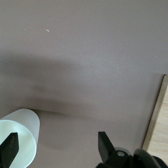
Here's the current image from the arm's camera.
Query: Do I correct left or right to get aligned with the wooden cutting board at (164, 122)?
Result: right
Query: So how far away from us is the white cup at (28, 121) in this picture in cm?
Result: 19.7
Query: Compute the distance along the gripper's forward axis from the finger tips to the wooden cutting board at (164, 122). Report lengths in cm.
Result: 7.7
